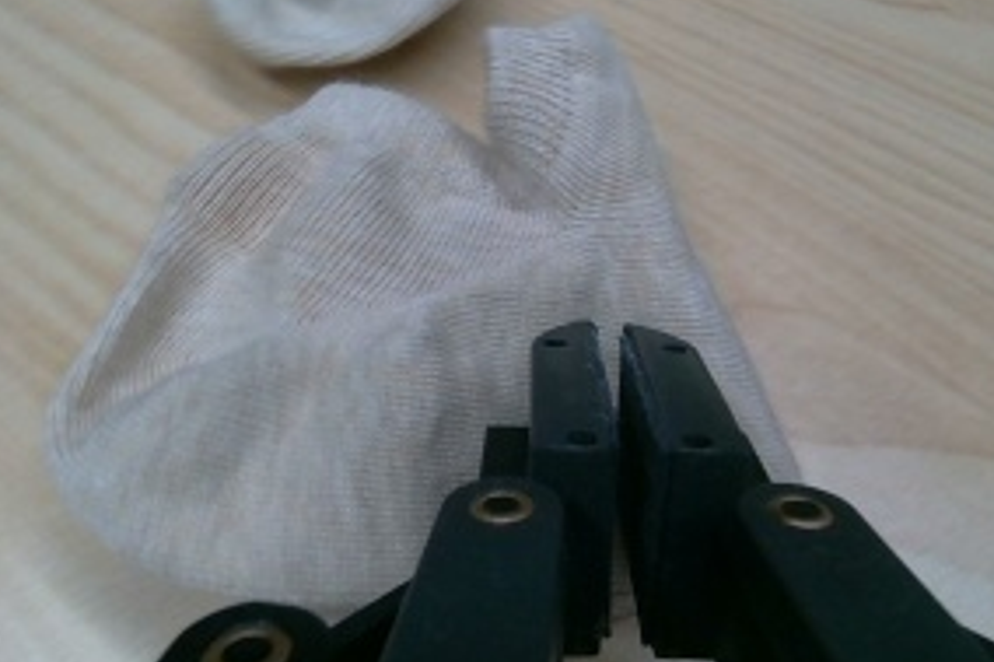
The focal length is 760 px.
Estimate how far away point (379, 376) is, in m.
0.098
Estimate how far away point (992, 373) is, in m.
0.128
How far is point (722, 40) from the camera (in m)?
0.162
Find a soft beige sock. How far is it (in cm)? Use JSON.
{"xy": [302, 369], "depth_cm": 9.9}
